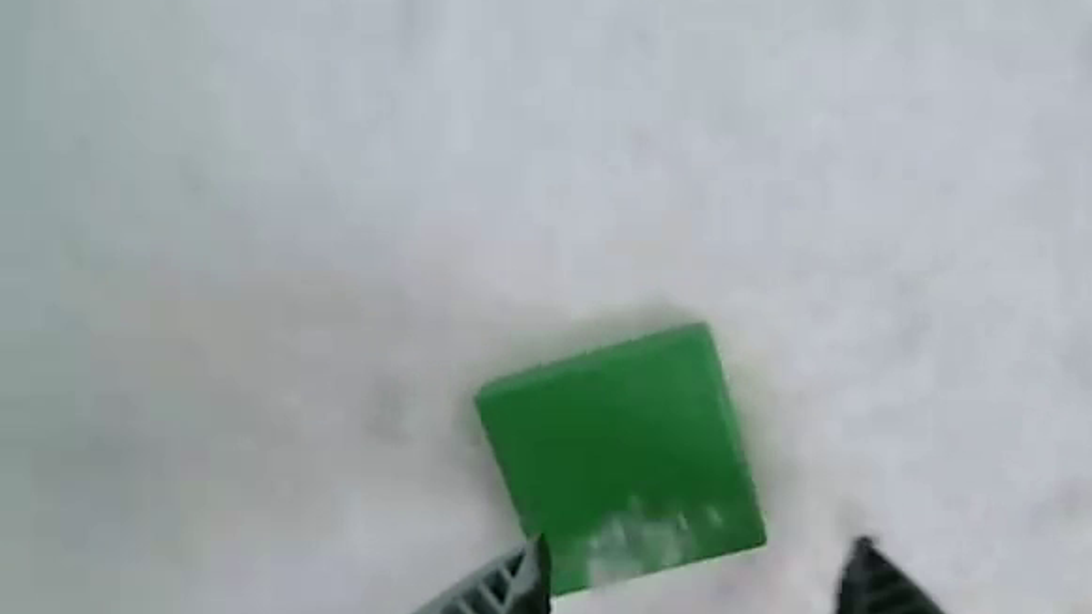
The real-world width of the green square @ (x=621, y=455) is close to 36 mm.
The estimated depth of the green square @ (x=621, y=455) from the camera is 128 mm.
